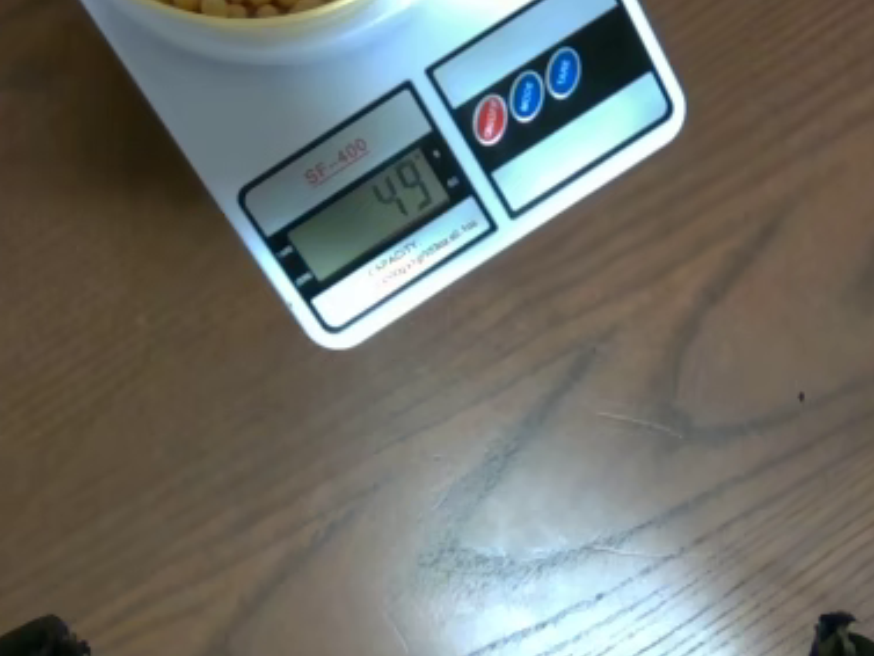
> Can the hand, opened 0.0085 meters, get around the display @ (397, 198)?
no
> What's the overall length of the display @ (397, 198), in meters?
0.050 meters
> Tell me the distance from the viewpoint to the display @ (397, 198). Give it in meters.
0.249 meters
